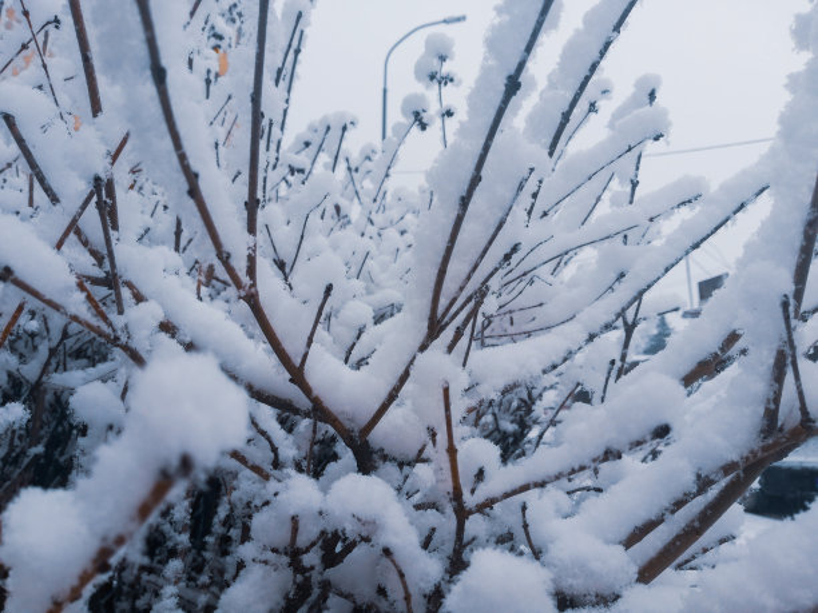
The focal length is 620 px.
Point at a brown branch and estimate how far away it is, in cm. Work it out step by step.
Location: (797, 310)
Opposite edges: (765, 436), (815, 179)
Apparent size = √((815 − 765)² + (436 − 179)²) = 262 px
Actual size ≈ 19.0 cm
Distance = focal length × actual size / apparent size = 620 × 19.0 / 262 = 45.0 cm
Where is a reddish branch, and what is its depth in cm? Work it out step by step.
Location: (567, 473)
Opposite edges: (468, 510), (668, 430)
Apparent size = √((668 − 468)² + (510 − 430)²) = 215 px
Actual size ≈ 15.3 cm
Distance = focal length × actual size / apparent size = 620 × 15.3 / 215 = 44.1 cm
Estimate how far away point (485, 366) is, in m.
0.631
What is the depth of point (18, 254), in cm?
40.7
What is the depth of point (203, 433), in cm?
23.8
